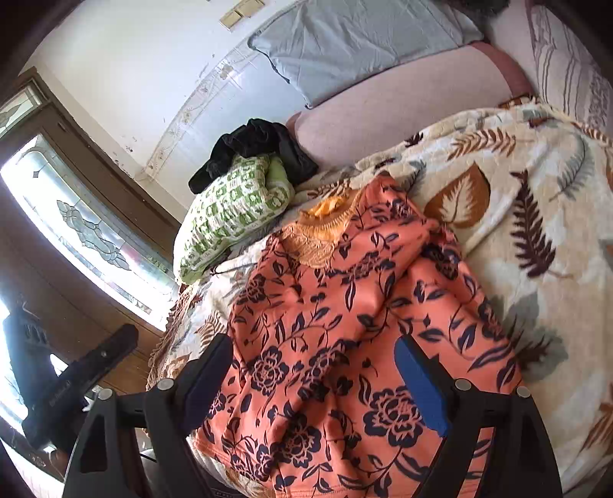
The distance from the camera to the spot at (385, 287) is 10.7 inches.
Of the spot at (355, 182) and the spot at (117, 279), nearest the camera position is the spot at (355, 182).
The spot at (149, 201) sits 42.2 inches from the camera.
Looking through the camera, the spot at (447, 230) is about 10.8 inches away.
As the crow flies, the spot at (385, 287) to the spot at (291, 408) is 7.0 inches.
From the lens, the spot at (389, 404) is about 8.1 inches away.
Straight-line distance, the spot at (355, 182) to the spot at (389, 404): 18.8 inches.
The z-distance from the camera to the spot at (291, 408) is 9.0 inches.
